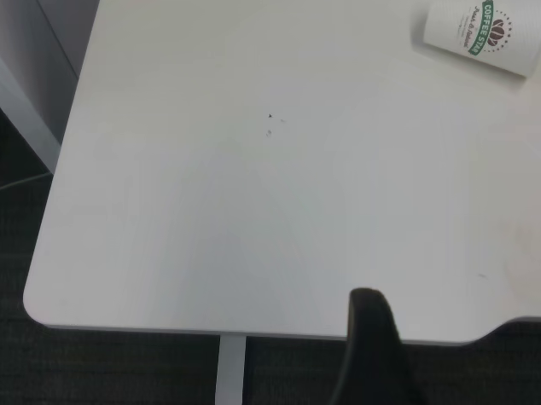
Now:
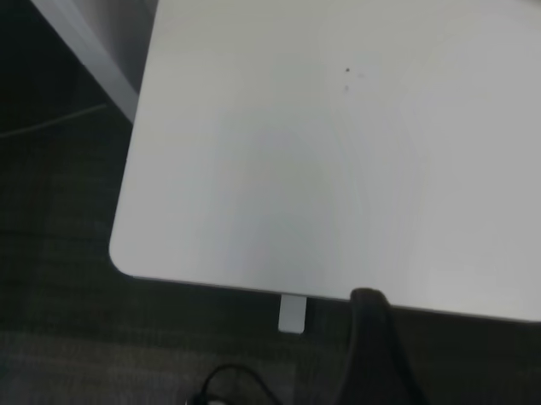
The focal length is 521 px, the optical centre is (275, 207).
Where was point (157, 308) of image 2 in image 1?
[81, 390]
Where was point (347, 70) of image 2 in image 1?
[271, 115]
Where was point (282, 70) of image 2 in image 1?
[209, 116]
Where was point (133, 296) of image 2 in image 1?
[55, 378]
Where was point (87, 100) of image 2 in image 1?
[12, 173]
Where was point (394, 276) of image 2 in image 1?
[325, 310]
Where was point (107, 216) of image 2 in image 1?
hidden
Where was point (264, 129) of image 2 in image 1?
[191, 171]
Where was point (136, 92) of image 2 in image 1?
[59, 143]
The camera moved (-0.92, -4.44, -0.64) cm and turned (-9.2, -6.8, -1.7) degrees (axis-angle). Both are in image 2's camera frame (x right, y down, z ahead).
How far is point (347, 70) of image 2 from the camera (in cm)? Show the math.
Same point in image 1: (271, 115)
Lens distortion: small
Corrected for the turn = (271, 115) rotated by (9.2, 6.8, 1.7) degrees = (339, 25)
Disparity in y = 25 - 70 = -45 px
Pixels from centre = 25 - 207 = -182 px
Depth = (focal length * move down - pixels from centre * move ahead) / disparity = (521 * (-4.44) - (-182) * (-0.64)) / (-45) = (-2313.24 - 116.48) / (-45) = -2429.72 / (-45) = 54.0 cm
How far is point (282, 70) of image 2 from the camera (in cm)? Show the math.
Same point in image 1: (209, 116)
Lens distortion: small
Corrected for the turn = (209, 116) rotated by (9.2, 6.8, 1.7) degrees = (274, 26)
Disparity in y = 26 - 70 = -44 px
Pixels from centre = 26 - 207 = -181 px
Depth = (focal length * move down - pixels from centre * move ahead) / disparity = (521 * (-4.44) - (-181) * (-0.64)) / (-44) = (-2313.24 - 115.84) / (-44) = -2429.08 / (-44) = 55.2 cm
